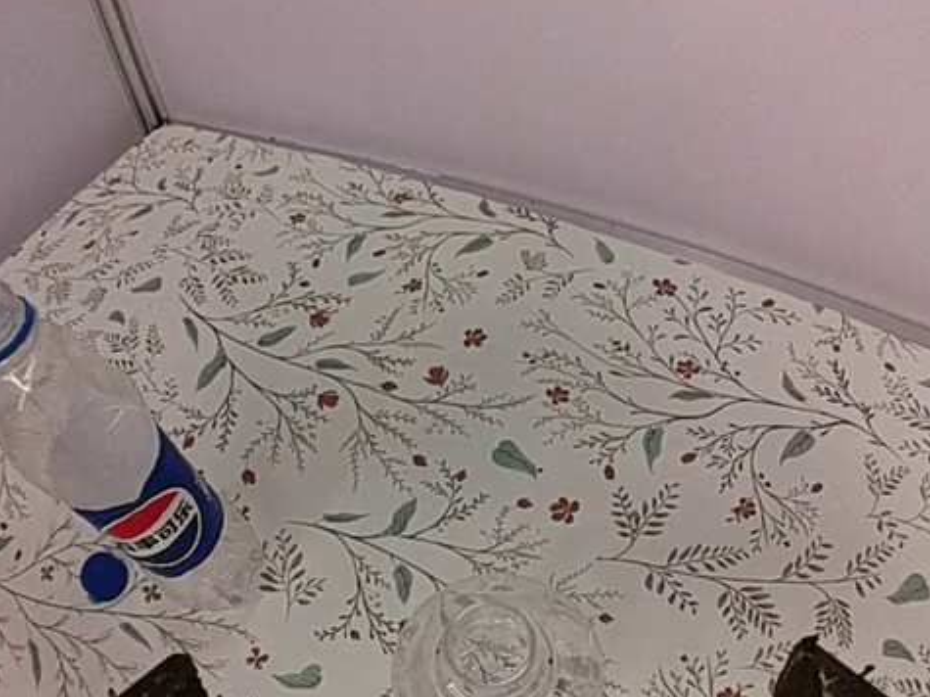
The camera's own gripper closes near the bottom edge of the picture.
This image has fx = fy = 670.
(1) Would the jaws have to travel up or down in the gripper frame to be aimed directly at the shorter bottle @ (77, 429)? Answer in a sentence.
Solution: In the tool frame, the vertical direction toward the shorter bottle @ (77, 429) is down.
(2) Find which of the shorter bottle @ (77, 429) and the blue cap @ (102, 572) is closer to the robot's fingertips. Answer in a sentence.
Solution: Between the shorter bottle @ (77, 429) and the blue cap @ (102, 572), the end effector is closest to the shorter bottle.
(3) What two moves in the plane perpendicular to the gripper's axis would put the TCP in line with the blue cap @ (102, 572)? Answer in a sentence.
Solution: The alignment correction needed for the blue cap @ (102, 572) in the tool frame is 0.233 m to the left and 0.184 m down.
